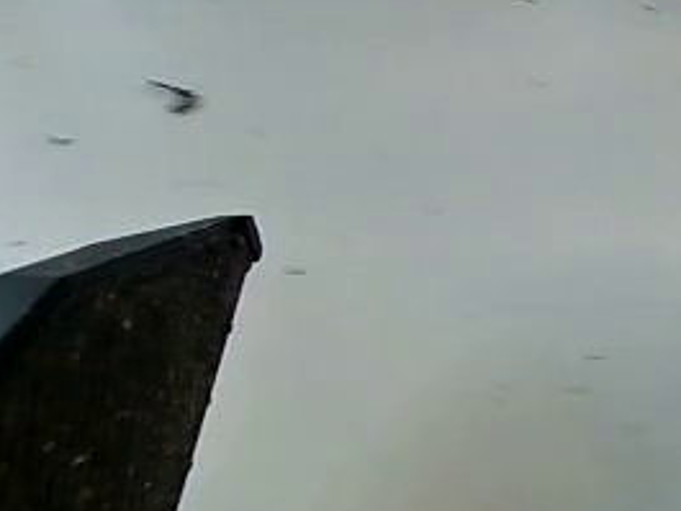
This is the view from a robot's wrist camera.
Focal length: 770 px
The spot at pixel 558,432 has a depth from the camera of 11.0cm.
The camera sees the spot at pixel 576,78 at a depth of 18.0cm.
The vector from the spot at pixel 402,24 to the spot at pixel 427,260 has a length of 10.1cm.
